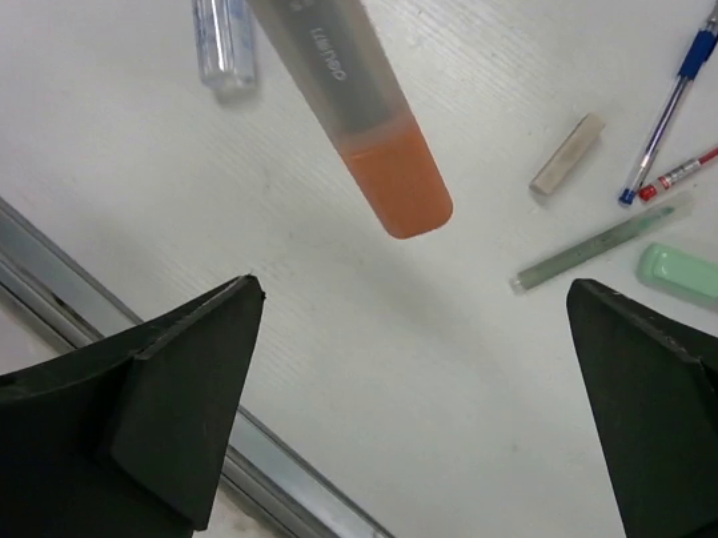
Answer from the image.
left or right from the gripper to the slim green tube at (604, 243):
right
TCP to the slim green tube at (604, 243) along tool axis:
11.5 centimetres
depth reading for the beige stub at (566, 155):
30.5 centimetres
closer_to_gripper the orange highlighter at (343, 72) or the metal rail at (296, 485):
the orange highlighter
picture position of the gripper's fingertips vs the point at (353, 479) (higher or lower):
higher
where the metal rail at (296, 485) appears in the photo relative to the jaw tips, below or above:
below
